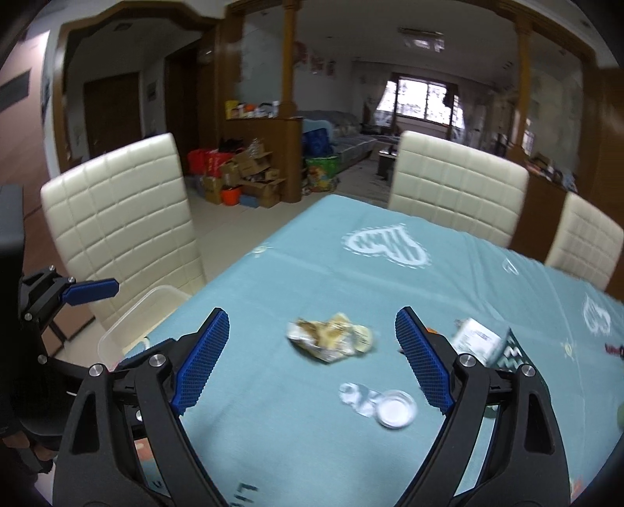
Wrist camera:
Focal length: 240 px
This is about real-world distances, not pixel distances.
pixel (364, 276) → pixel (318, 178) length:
2.4 metres
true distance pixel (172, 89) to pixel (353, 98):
4.1 metres
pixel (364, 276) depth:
0.4 metres
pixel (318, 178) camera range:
2.6 metres
